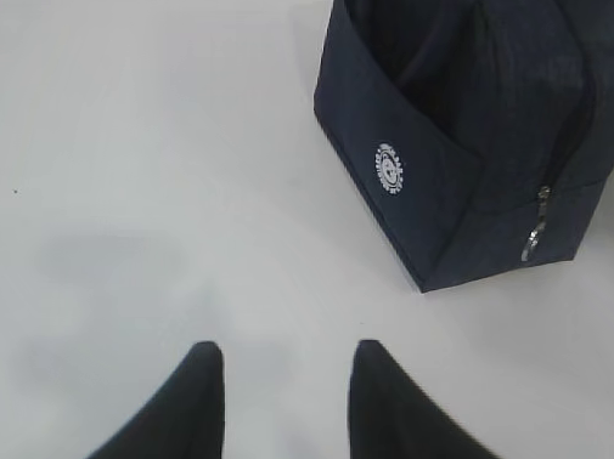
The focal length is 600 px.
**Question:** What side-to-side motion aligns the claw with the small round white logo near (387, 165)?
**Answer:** 2.8 in to the right

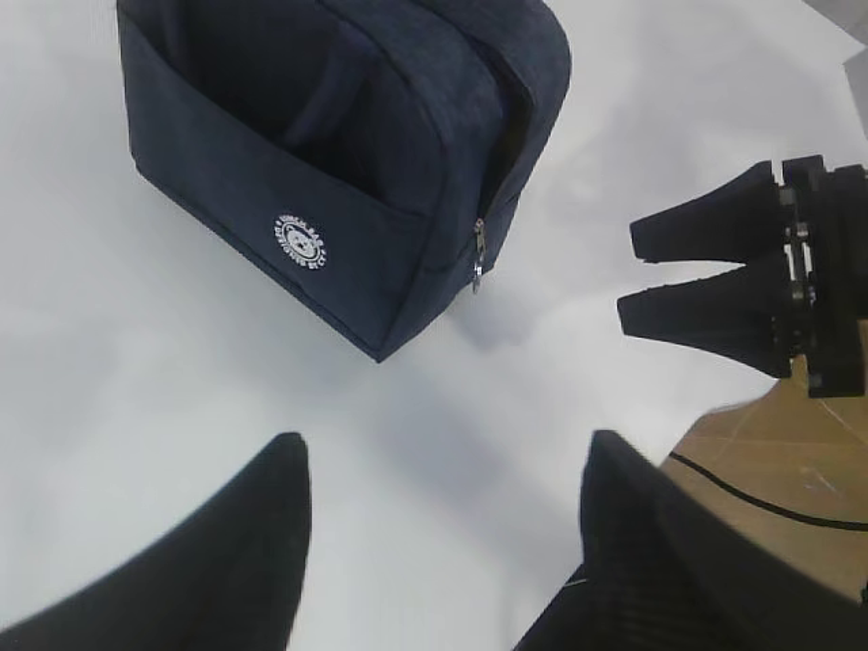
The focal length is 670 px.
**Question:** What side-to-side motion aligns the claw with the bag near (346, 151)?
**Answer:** 1.7 in to the left

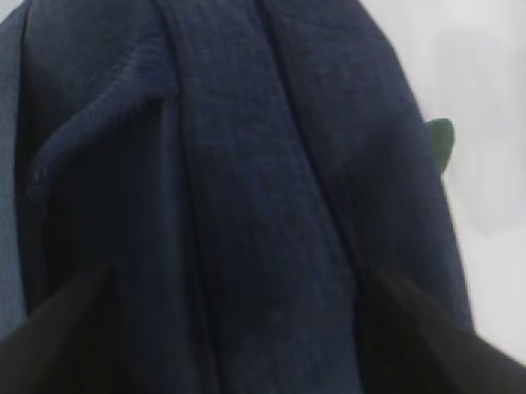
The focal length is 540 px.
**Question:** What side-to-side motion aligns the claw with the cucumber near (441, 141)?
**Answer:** 6.8 in to the right

